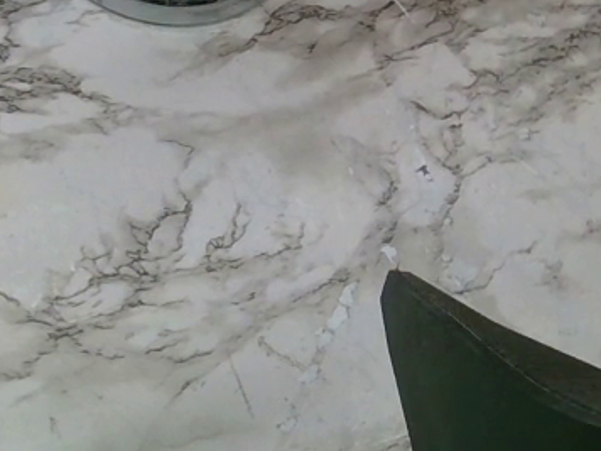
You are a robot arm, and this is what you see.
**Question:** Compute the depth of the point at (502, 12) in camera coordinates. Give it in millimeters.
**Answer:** ~375 millimeters.

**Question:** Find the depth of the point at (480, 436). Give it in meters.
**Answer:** ~0.102 meters.

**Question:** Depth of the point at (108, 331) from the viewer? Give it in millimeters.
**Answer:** ~290 millimeters.

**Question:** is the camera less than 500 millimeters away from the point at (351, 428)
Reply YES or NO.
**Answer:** YES.

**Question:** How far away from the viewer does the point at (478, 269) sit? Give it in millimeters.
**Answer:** ~343 millimeters.

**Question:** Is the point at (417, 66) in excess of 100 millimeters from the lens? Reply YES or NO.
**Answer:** YES.

